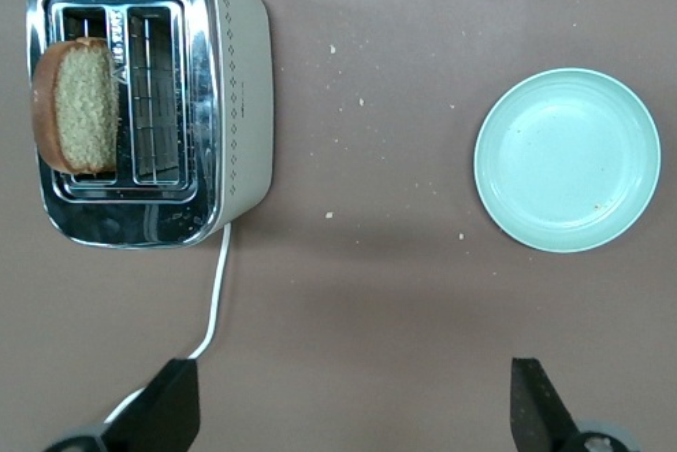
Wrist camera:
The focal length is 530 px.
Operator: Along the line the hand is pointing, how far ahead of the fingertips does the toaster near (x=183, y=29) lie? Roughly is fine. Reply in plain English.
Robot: Along the gripper's pointing direction, the toaster lies ahead of the fingertips by 254 mm.
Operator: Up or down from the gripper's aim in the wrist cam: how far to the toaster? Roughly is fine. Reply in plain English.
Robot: According to the wrist camera, the toaster sits relative to the claw's center line at 147 mm up.
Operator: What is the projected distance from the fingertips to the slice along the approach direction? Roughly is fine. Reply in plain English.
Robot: Looking down the gripper's axis, the fingertips are behind the slice by 235 mm.
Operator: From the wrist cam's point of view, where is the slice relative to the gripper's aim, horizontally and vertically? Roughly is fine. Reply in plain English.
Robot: In the plane perpendicular to the gripper's axis, the tool must move to align with the slice by 224 mm to the left and 105 mm up.
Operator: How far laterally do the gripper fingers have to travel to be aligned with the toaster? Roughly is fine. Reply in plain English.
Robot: Laterally, the toaster lies away from the gripper tips by 148 mm to the left.
